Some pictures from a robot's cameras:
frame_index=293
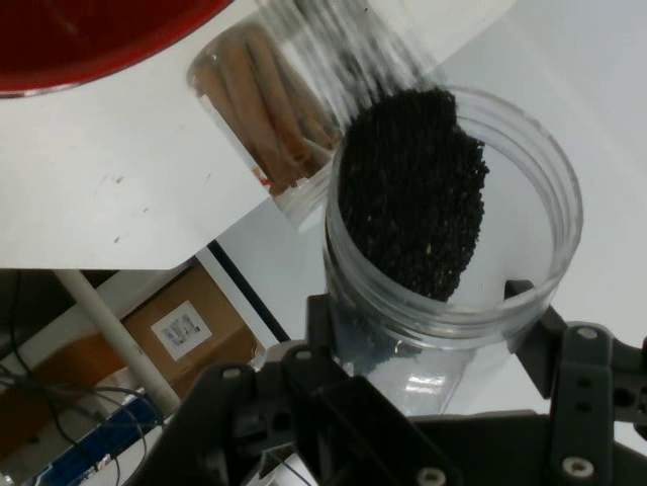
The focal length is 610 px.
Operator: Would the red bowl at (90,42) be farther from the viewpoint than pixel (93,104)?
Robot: nope
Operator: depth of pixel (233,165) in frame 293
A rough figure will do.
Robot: I'd say 613 millimeters.
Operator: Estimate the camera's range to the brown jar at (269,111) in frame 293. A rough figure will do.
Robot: Roughly 365 millimeters from the viewpoint.
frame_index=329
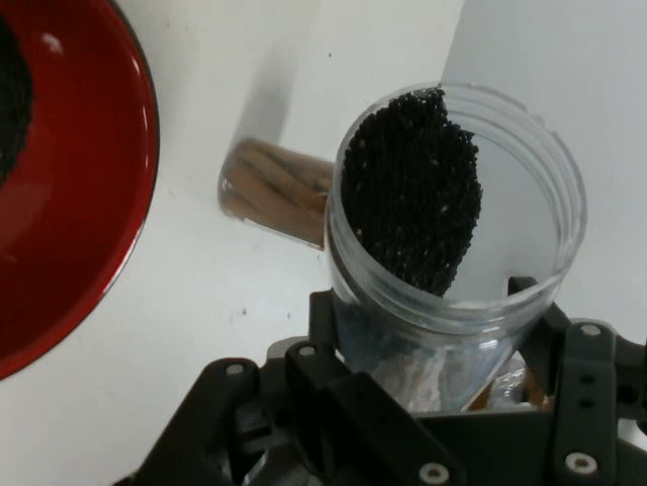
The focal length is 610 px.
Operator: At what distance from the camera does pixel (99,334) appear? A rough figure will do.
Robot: Close to 369 millimeters.
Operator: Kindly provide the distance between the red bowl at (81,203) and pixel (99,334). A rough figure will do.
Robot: Around 125 millimeters, point to point.
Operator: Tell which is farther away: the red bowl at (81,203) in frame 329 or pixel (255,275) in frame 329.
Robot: Pixel (255,275) in frame 329 is the farther one.
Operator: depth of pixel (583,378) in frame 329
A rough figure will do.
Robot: I'd say 122 millimeters.
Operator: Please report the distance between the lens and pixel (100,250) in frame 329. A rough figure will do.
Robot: Maybe 270 millimeters.
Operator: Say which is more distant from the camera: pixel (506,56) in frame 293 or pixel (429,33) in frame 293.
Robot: Pixel (506,56) in frame 293 is farther.
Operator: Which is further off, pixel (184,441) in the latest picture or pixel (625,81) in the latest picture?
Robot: Pixel (625,81) in the latest picture lies farther out.
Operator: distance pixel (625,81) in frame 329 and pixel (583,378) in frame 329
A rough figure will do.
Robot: Close to 831 millimeters.
